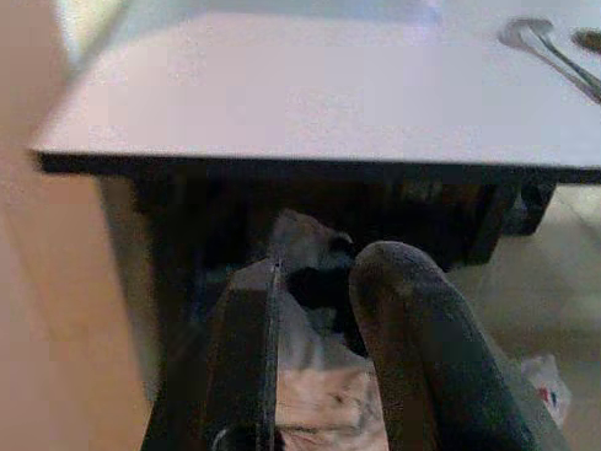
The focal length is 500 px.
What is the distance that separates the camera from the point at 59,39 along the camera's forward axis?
0.348m

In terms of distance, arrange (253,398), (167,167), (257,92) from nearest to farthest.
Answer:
(253,398)
(167,167)
(257,92)

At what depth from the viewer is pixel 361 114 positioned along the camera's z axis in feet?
1.122

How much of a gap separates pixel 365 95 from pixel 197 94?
4.79 inches

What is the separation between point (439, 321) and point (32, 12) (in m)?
0.369

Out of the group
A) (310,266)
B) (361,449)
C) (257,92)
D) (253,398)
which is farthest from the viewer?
(310,266)

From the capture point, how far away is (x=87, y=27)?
0.384 metres

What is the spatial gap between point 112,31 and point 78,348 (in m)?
0.353

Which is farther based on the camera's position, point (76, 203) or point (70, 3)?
point (76, 203)

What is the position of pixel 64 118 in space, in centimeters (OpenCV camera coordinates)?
(-14.6, -6.6, 30.3)

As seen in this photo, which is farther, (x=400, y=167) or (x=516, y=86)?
(x=516, y=86)

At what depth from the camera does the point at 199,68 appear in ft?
1.237

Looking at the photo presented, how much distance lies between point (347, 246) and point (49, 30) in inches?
24.26

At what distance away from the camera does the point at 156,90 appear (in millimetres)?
339

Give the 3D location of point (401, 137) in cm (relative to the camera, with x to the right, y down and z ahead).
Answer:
(6.5, -5.7, 32.2)

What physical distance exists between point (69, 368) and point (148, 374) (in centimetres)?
9.4

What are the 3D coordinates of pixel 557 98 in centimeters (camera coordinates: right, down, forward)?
(20.0, -9.9, 38.9)

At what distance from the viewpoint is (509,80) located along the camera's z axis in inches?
16.11

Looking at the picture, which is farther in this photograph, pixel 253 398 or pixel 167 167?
pixel 167 167

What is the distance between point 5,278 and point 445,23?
0.517 metres

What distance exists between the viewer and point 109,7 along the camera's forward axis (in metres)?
0.441

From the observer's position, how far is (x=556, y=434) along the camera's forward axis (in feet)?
0.200

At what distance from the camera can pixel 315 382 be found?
67.7cm
